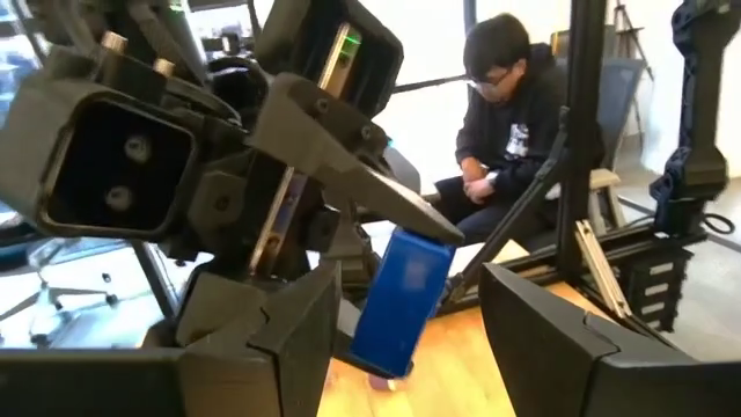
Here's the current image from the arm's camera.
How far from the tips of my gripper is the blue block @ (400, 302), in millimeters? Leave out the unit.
15
